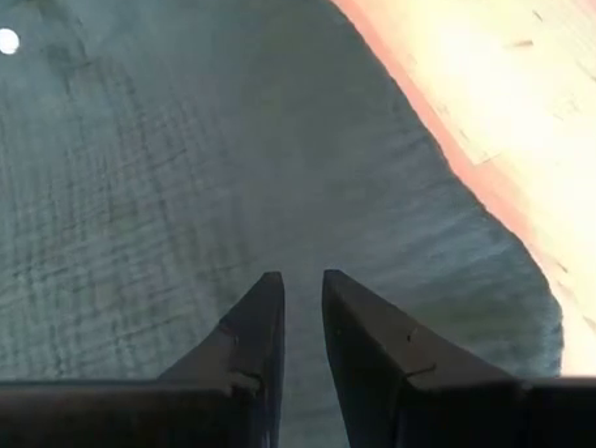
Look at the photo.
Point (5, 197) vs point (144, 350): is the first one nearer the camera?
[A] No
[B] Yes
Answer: A
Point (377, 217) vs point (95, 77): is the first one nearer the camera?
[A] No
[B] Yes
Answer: B
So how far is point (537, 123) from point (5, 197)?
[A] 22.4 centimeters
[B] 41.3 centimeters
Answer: A
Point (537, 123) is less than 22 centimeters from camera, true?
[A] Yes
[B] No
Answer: A
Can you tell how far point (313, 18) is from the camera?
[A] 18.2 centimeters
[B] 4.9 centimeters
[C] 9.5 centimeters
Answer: A
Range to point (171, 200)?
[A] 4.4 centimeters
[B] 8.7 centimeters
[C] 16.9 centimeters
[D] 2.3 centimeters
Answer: C
